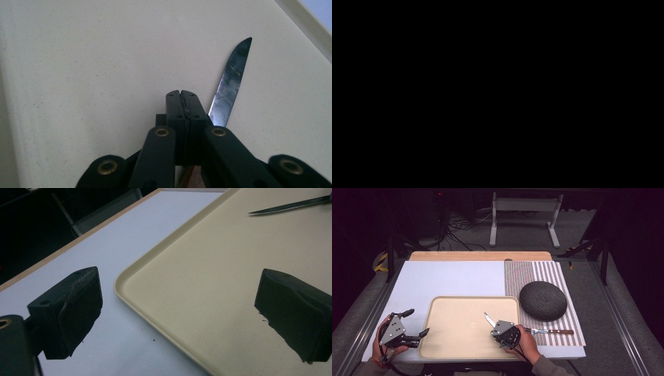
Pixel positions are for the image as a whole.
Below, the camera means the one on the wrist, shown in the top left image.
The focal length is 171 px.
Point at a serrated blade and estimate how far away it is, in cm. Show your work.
Position in the image: (232, 84)
Opposite edges: (221, 77), (240, 84)
Size in pixels = √((240 − 221)² + (84 − 77)²) = 20 px
Actual size ≈ 1.6 cm
Depth = focal length × actual size / size in pixels = 171 × 1.6 / 20 = 13.7 cm
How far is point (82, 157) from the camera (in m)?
0.092
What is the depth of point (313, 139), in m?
0.125
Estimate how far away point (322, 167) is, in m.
0.117
